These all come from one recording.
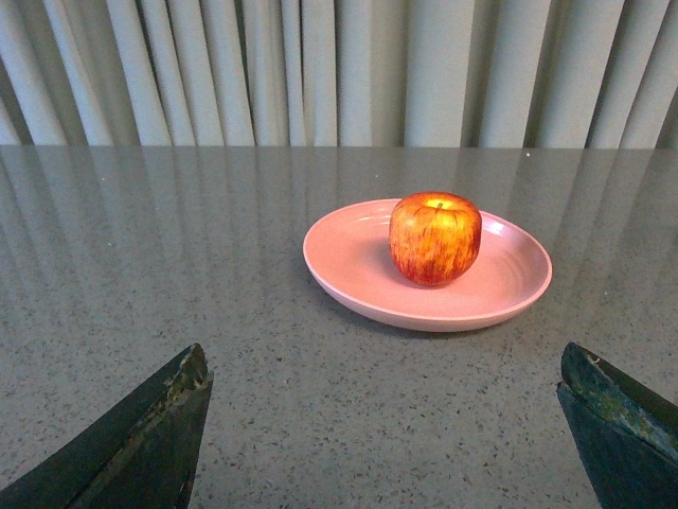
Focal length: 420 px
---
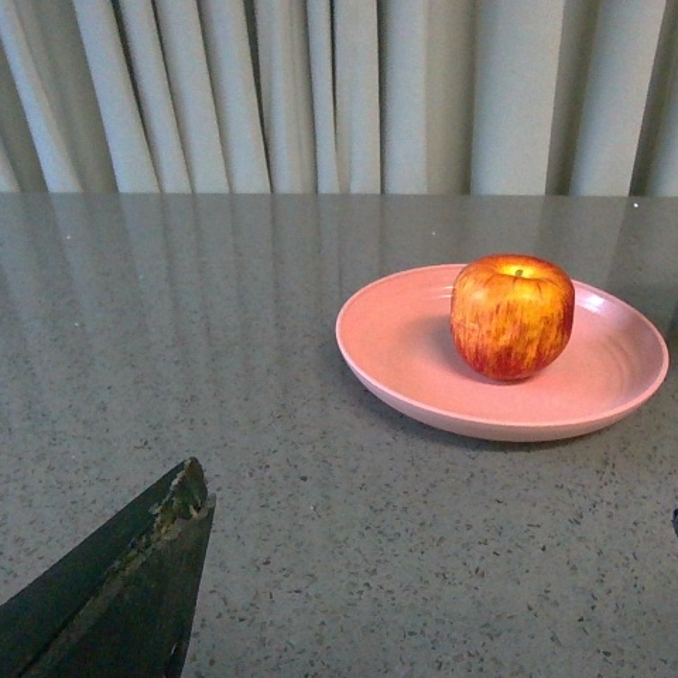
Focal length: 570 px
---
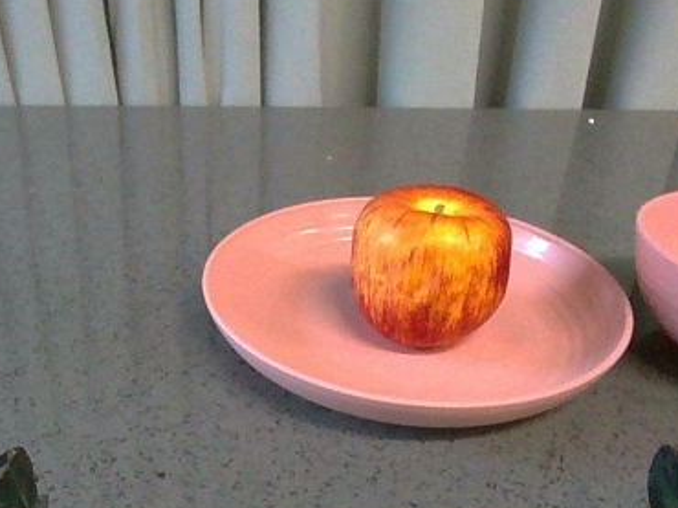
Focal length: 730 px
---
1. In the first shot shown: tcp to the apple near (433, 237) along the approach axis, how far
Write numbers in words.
eighteen centimetres
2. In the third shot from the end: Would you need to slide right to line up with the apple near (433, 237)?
yep
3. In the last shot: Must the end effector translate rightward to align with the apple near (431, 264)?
yep
